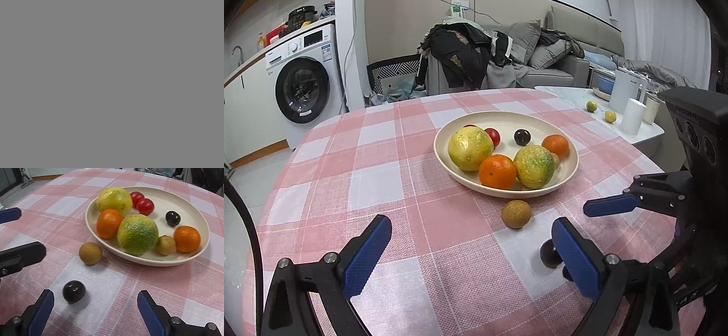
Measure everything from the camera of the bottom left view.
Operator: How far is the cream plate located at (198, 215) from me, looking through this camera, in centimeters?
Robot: I'd say 18.0 centimeters.
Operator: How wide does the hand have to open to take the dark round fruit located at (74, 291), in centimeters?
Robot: 2.6 centimeters wide.
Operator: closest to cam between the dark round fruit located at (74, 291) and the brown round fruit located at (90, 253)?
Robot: The dark round fruit, I think.
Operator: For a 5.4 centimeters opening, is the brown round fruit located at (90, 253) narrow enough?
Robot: yes
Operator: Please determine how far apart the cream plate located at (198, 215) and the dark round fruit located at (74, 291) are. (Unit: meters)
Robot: They're about 0.235 meters apart.
